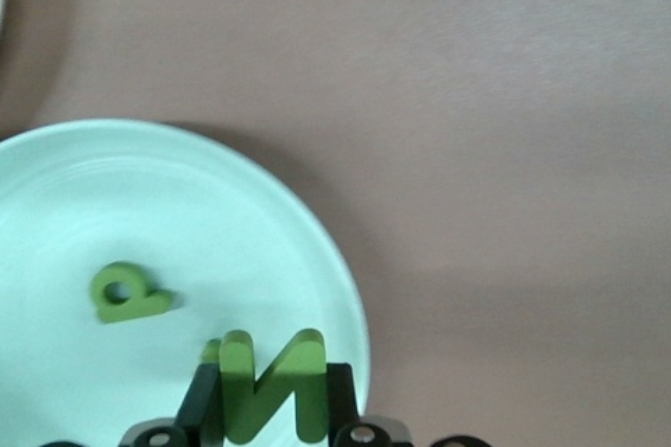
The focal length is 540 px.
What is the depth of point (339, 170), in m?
0.230
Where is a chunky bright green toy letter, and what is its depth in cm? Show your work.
Location: (122, 293)
Opposite edges: (125, 262), (135, 318)
Size in the image = √((135 - 125)² + (318 - 262)²) = 57 px
True size ≈ 2.4 cm
Distance = focal length × true size / size in the image = 540 × 2.4 / 57 = 22.7 cm
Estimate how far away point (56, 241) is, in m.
0.232
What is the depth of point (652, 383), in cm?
24.6
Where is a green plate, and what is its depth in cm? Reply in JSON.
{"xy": [2, 365], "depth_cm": 24.1}
